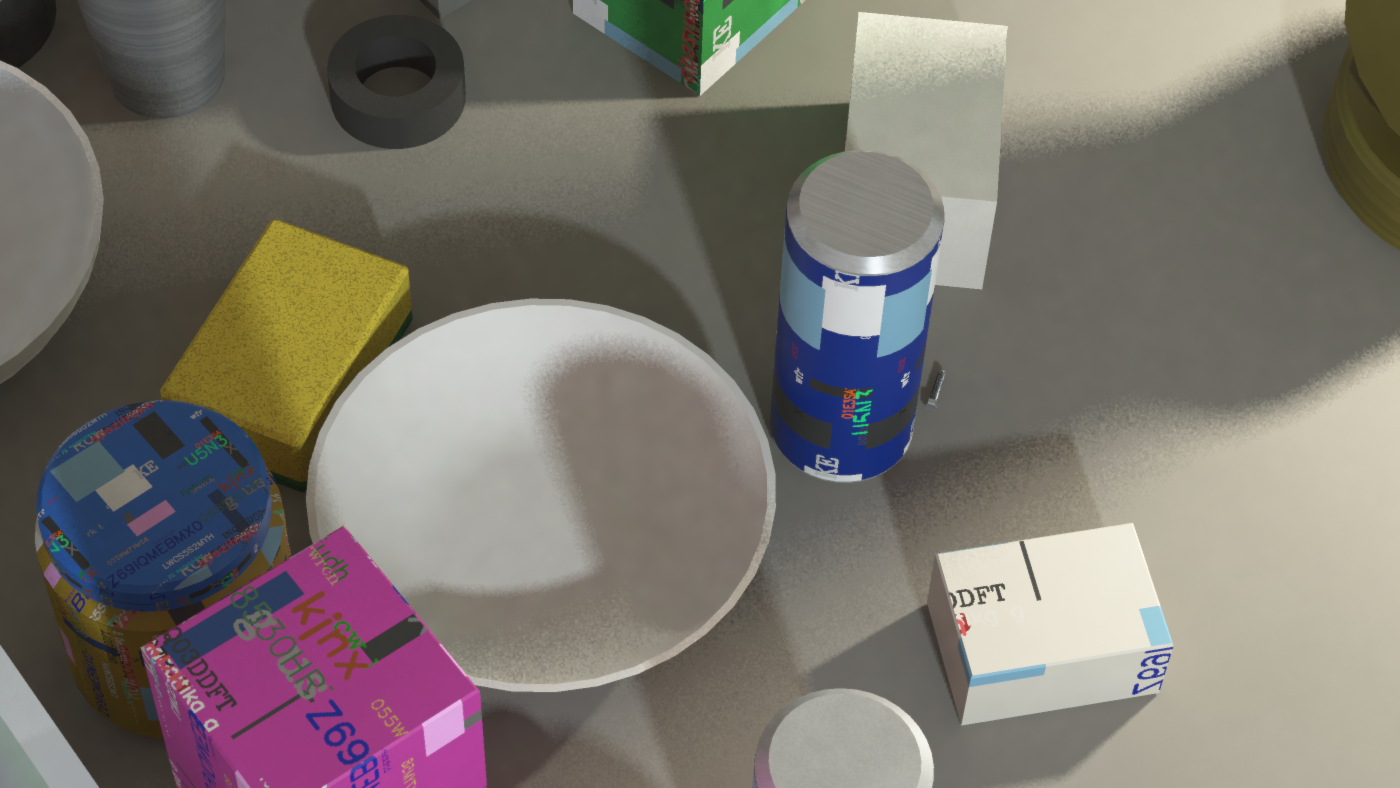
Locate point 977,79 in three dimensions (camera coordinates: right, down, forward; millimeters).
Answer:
(106, -120, 1135)

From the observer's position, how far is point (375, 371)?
42.27 inches

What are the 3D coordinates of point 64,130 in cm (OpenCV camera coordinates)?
(-24.0, -9.9, 112.4)

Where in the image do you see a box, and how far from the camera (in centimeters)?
(1048, 623), 102.1 centimeters

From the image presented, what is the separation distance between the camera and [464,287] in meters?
1.14

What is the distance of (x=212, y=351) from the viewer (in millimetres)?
1079

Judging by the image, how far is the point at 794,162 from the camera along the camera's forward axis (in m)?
1.18

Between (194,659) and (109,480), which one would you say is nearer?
(194,659)

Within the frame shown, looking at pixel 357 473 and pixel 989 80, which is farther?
pixel 989 80

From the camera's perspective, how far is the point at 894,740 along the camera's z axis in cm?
88.1

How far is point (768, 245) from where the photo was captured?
45.46 inches

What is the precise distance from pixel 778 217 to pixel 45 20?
307mm

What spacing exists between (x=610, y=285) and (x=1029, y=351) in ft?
0.53

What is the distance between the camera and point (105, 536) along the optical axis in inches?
37.61

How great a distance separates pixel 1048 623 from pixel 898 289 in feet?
0.42

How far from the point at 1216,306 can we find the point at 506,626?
30.5 cm

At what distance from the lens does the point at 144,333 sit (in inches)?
44.23

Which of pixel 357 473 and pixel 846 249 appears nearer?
pixel 846 249
